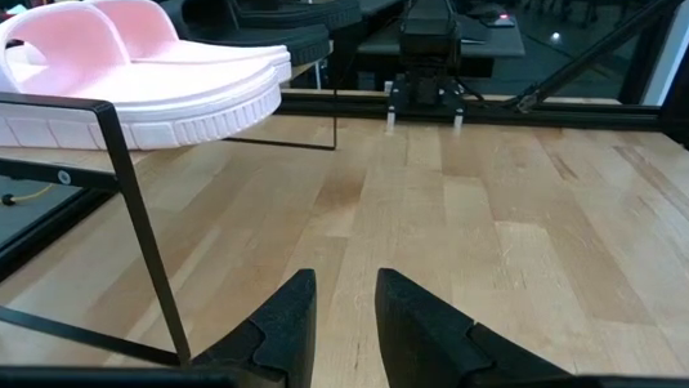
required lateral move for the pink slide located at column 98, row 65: left
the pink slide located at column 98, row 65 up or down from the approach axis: up
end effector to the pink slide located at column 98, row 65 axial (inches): 8.0
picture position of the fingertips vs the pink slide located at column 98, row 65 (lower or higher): lower
